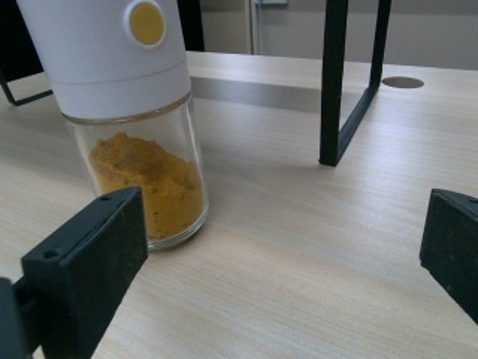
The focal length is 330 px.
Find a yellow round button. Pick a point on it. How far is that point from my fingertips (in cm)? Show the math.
Where the fingertips would meet: pixel (277, 204), depth ≈ 11.2 cm
Yellow round button: pixel (145, 18), depth ≈ 15.4 cm
Forward = object depth - fingertip depth = 15.4 - 11.2 = 4.2 cm
Right of the fingertips ≈ -6.0 cm
Down from the fingertips ≈ -8.5 cm
Distance = sqrt(forward^2 + right^2 + down^2) = sqrt(4.2^2 + (-6.0)^2 + (-8.5)^2) = 11.2 cm
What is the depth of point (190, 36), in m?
1.55
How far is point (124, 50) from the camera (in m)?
0.15
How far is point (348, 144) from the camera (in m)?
0.34
